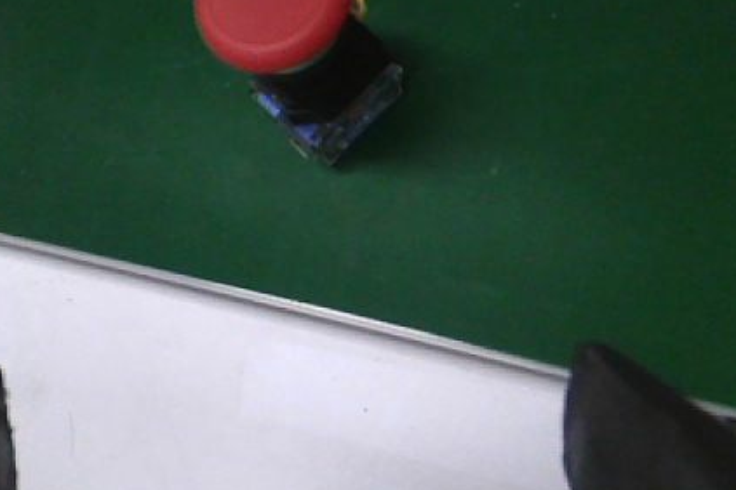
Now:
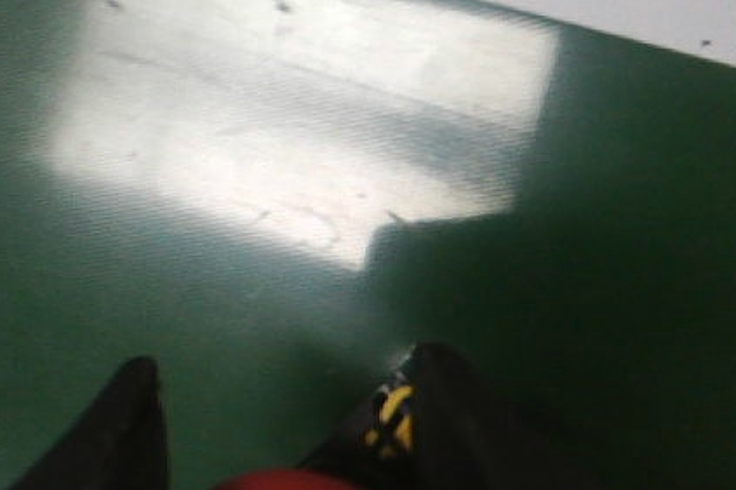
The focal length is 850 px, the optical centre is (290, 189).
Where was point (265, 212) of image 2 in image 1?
hidden
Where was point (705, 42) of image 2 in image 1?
out of view
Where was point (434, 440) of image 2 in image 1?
on the gripper
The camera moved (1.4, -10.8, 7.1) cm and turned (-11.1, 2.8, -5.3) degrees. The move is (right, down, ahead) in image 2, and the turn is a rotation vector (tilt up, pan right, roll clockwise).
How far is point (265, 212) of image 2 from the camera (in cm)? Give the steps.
Match in image 1: hidden, so can't triangulate
Depth by eye ≈ 17.9 cm
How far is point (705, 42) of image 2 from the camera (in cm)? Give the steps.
Match in image 1: out of view, so can't triangulate
Depth by eye ≈ 22.9 cm
